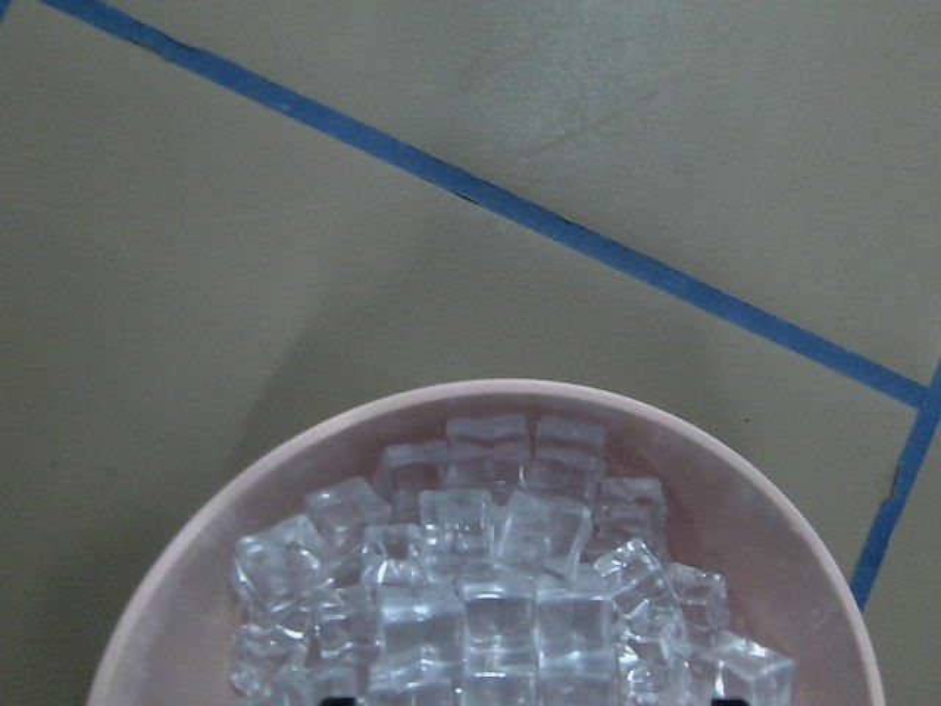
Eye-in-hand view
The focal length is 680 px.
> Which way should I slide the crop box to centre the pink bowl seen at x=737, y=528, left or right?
Right.
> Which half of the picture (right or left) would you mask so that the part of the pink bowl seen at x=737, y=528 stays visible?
Left.
